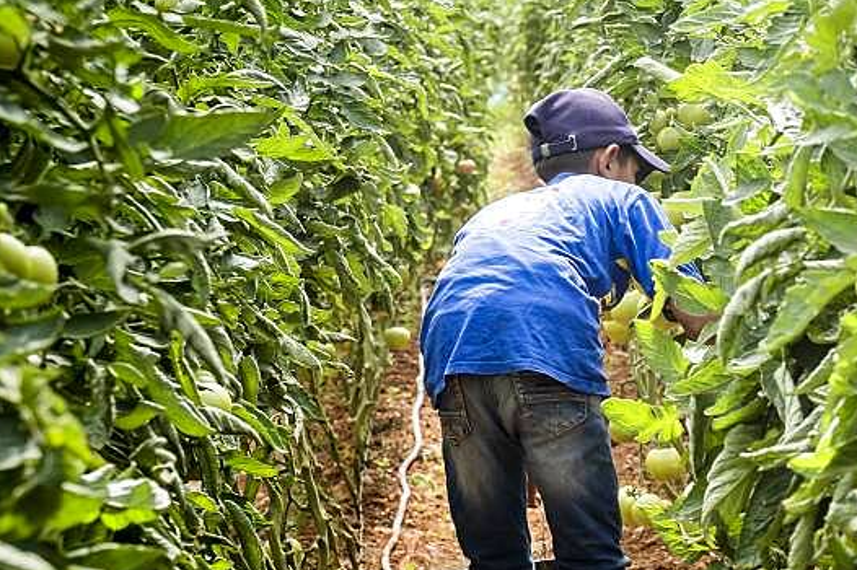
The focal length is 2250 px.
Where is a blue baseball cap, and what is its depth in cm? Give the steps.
Pixel: (584, 129)
Edges: (527, 116), (665, 162)
Size in the image = sqrt((665 - 527)^2 + (162 - 116)^2) = 145 px
Real size ≈ 24.9 cm
Distance from the camera = focal length * real size / size in the image = 2250 * 24.9 / 145 = 386.4 cm
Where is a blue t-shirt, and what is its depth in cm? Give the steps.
Pixel: (540, 282)
Edges: (426, 377), (647, 194)
Size in the image = sqrt((647 - 426)^2 + (377 - 194)^2) = 287 px
Real size ≈ 46.1 cm
Distance from the camera = focal length * real size / size in the image = 2250 * 46.1 / 287 = 361.4 cm
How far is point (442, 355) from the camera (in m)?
3.64
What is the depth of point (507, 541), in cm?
366.4
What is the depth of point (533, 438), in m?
3.56
